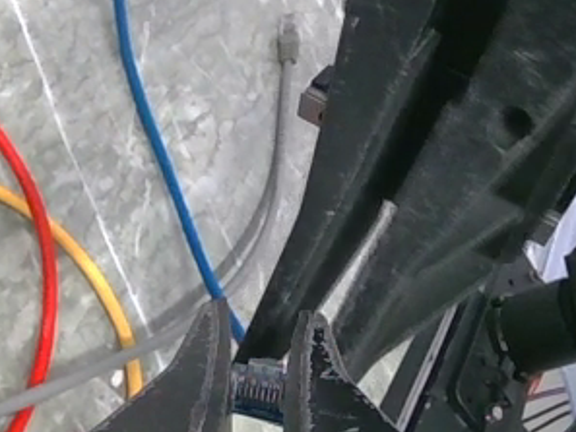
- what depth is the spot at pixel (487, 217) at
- 16.4 cm
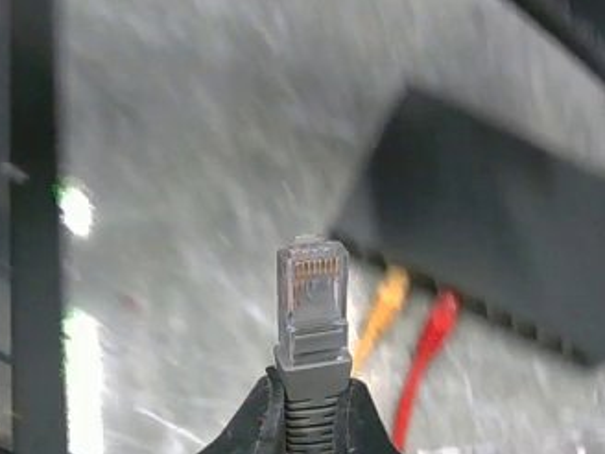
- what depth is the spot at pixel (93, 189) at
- 39.3 cm
